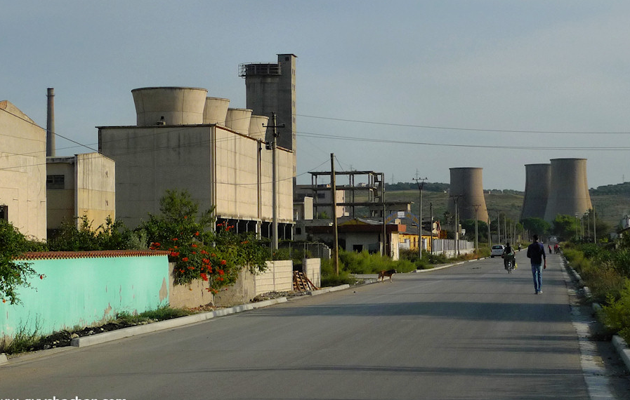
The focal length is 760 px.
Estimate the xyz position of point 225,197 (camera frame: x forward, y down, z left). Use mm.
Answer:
(58059, -188, 6856)

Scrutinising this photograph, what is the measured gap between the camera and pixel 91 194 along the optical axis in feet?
166

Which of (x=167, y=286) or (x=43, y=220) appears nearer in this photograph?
(x=167, y=286)

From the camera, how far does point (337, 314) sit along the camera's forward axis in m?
19.3

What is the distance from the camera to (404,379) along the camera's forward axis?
952 centimetres

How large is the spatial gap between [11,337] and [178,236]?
9.17 meters

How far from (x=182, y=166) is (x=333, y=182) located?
18110 millimetres

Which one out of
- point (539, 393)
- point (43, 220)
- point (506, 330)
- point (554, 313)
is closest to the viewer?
point (539, 393)

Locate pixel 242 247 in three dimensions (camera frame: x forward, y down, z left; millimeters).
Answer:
(25338, 1577, 2407)

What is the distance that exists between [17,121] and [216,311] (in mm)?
30442

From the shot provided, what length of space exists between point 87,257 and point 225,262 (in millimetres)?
7027

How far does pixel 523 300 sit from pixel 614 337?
992 centimetres

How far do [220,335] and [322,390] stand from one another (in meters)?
6.62

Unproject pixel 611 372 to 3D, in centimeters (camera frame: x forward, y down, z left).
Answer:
(1047, 237, -407)

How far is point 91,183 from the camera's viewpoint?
5058 cm

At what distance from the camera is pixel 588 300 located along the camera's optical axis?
76.1 feet

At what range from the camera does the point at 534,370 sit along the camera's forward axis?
34.1ft

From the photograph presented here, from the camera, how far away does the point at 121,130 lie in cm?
5736

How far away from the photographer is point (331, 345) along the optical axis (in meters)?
12.8

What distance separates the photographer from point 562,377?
32.3 ft

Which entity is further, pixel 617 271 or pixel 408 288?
pixel 408 288

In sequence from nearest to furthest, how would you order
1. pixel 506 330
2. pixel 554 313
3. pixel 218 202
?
pixel 506 330, pixel 554 313, pixel 218 202
